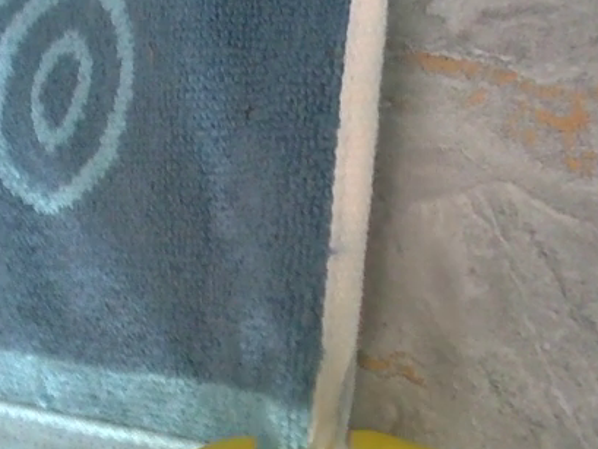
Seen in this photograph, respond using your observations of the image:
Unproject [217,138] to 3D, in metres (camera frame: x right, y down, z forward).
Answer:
(-0.015, -0.016, 0.107)

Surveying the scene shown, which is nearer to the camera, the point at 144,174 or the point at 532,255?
the point at 532,255

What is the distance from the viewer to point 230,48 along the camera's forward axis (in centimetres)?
10.7

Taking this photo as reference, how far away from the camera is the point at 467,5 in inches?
3.76

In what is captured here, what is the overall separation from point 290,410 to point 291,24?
69 mm

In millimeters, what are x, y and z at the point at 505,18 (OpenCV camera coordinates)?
(33, -33, 93)

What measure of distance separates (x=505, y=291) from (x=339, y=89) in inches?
1.71

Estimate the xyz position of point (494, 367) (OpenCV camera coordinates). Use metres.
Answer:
(0.031, 0.023, 0.090)

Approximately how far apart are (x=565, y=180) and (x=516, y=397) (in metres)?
0.035

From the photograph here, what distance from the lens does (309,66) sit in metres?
0.102

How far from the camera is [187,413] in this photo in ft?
0.346

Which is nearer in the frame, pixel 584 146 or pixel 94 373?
pixel 584 146

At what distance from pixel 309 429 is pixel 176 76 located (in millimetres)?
70

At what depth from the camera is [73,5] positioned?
0.120 metres

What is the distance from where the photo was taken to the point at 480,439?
8.9 centimetres

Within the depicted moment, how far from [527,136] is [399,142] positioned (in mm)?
20

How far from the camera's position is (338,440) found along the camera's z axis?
0.096 meters

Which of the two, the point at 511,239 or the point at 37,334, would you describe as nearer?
the point at 511,239

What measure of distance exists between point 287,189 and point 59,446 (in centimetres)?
7.1

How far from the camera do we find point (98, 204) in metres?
0.115

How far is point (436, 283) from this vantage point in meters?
0.094
